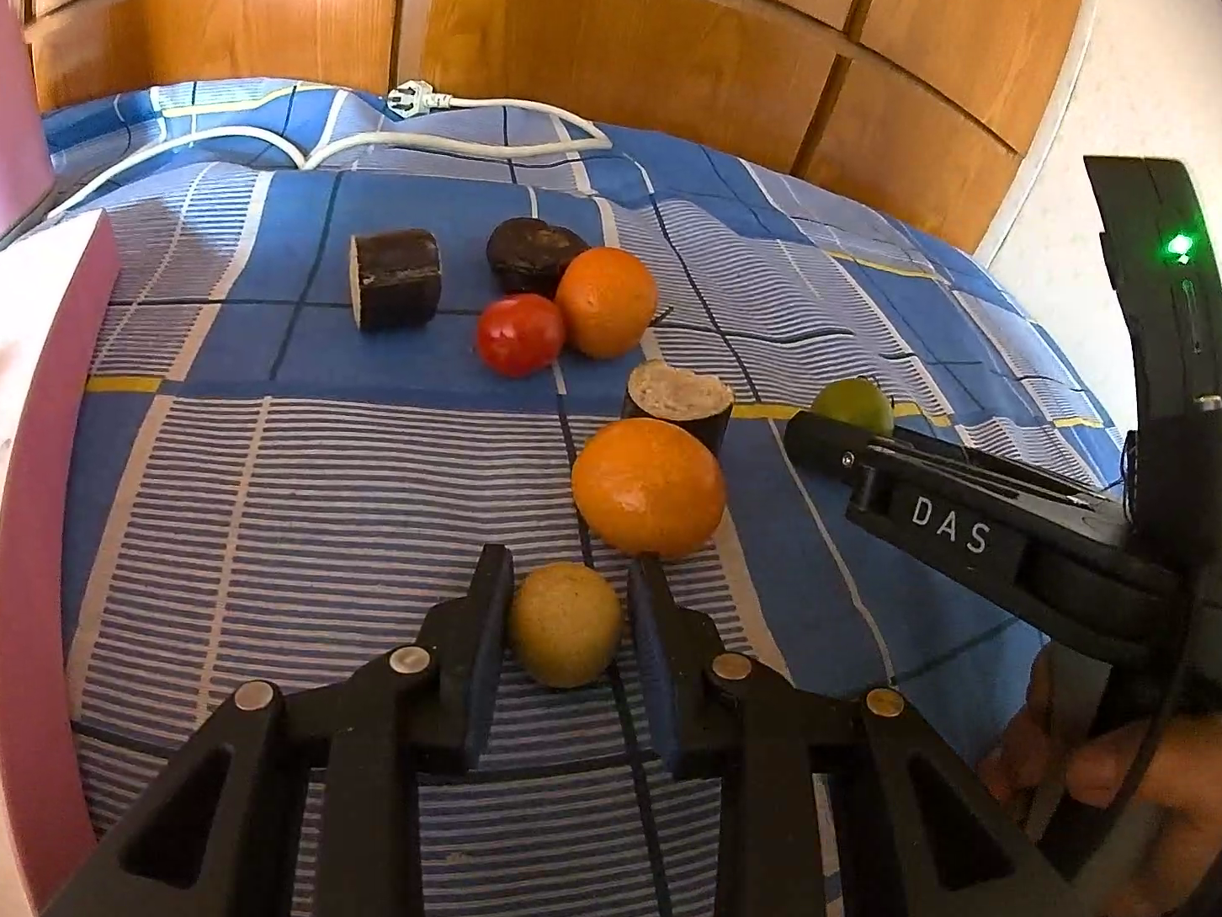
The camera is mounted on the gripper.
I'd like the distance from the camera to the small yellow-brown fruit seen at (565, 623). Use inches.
3.9 in
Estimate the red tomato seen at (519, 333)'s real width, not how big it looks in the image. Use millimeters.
28 mm
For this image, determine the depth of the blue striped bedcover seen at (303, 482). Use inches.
4.8 in
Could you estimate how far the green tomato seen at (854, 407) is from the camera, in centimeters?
15.7 cm
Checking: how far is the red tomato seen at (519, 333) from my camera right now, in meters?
0.155 m
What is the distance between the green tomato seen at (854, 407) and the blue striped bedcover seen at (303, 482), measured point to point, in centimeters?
17.2 cm
